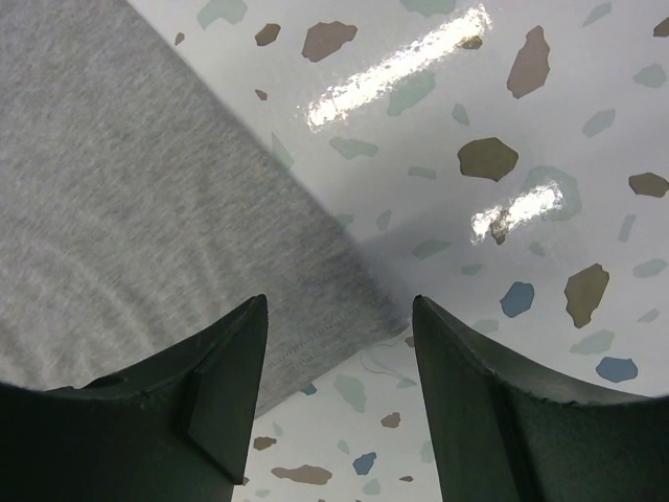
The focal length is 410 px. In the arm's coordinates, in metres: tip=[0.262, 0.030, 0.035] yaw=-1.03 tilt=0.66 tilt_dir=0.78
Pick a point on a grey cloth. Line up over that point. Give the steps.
Grey cloth: pixel (150, 214)
Spot straight below the gripper: (350, 285)
Error right in the image: about -0.089 m
Error up in the image: about 0.028 m
Image right, in the arm's axes = (cos(yaw), sin(yaw)) = (cos(-1.03), sin(-1.03)) = (0.515, -0.857)
Image up, in the arm's axes = (-sin(yaw), cos(yaw)) = (0.857, 0.515)
Move = error right * image right + error up * image up = -0.089 * (0.515, -0.857) + 0.028 * (0.857, 0.515) = (-0.022, 0.091) m
Target = tip + move = (0.262, 0.030) + (-0.022, 0.091) = (0.240, 0.121) m
Length of the move = sqrt((-0.022)^2 + 0.091^2) = 0.094 m
Lined up already (within 0.02 m)? 0.094 >= 0.02, so no
